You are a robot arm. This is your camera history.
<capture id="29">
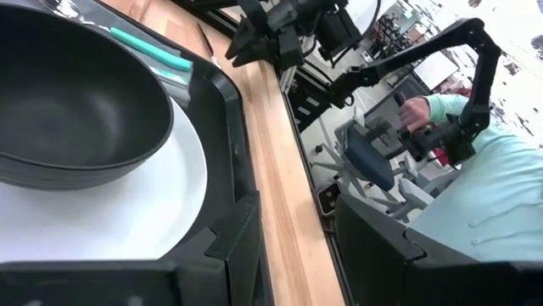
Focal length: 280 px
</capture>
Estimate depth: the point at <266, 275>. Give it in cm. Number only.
28.7
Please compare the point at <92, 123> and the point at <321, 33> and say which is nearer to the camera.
point at <92, 123>
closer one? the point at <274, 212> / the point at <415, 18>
point at <274, 212>
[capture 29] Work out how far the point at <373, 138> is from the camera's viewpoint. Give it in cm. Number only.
234.7
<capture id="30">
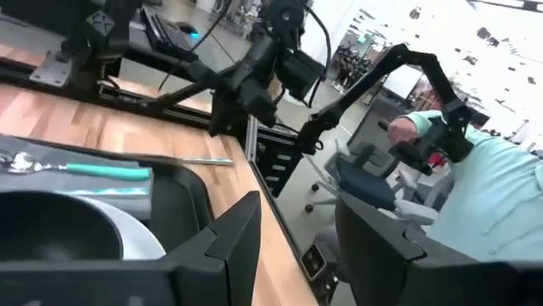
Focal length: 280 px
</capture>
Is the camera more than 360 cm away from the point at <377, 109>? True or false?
False.
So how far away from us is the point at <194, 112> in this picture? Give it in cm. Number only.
77.8
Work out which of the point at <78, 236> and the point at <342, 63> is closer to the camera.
point at <78, 236>
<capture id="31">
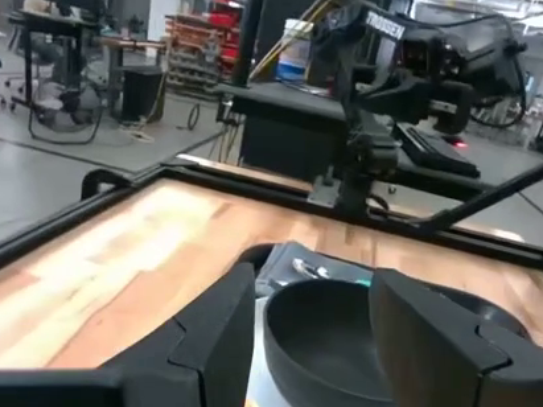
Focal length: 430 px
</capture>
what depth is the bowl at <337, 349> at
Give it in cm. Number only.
40.3
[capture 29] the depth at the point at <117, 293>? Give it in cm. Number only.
3.6
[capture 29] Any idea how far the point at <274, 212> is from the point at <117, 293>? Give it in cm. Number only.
35.5
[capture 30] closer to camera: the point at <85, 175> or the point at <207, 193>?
point at <85, 175>
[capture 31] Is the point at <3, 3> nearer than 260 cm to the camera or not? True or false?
False.
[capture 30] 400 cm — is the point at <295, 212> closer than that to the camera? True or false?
True.
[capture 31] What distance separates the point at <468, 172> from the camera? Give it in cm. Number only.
119.4
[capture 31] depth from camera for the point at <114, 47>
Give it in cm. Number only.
467.3
